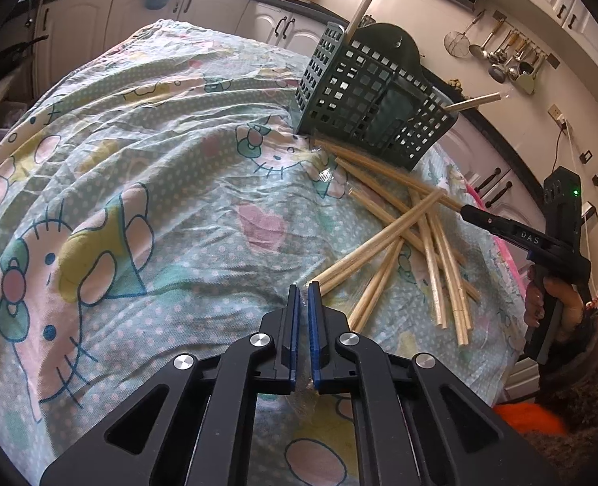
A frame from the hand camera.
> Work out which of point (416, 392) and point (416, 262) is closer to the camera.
Point (416, 392)
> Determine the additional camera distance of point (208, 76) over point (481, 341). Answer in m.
About 0.050 meters
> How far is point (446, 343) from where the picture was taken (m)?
About 0.157 meters
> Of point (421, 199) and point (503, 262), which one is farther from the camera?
Point (503, 262)
